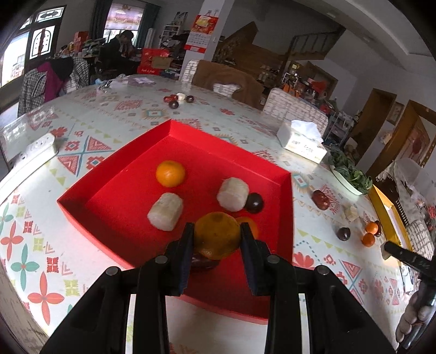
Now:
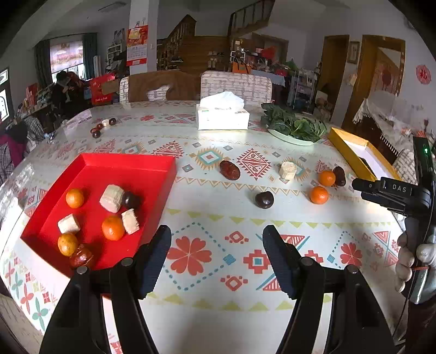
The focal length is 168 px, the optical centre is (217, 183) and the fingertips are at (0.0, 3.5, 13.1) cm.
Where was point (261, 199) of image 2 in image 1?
[343, 232]
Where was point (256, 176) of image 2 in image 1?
[333, 211]
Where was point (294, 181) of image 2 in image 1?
[353, 223]
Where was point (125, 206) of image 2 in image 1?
[247, 207]
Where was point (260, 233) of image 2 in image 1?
[341, 259]
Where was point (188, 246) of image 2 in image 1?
[302, 261]
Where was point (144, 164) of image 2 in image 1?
[252, 165]
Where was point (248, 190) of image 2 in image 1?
[331, 222]
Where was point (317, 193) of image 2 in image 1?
[370, 238]
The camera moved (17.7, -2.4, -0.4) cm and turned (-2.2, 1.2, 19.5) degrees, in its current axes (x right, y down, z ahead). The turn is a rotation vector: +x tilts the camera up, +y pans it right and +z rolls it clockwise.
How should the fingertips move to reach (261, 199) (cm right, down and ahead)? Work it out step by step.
Match in image 1: (343, 232)
Lens distortion: too large to triangulate
Estimated depth ~ 23.9 cm
Right of the camera ~ 6.5 cm
Down from the camera ~ 2.3 cm
Offset = (right, down, depth) - fingertips = (6.5, 2.3, 23.9) - (0.0, 3.5, 13.1) = (6.5, -1.2, 10.8) cm
Is that point where the fingertips would close? no
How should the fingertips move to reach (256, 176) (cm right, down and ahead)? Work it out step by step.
Match in image 1: (333, 211)
Lens distortion: too large to triangulate
Estimated depth ~ 30.8 cm
Right of the camera ~ 7.4 cm
Down from the camera ~ -1.3 cm
Offset = (right, down, depth) - fingertips = (7.4, -1.3, 30.8) - (0.0, 3.5, 13.1) = (7.4, -4.8, 17.7) cm
Is that point where the fingertips would close? no
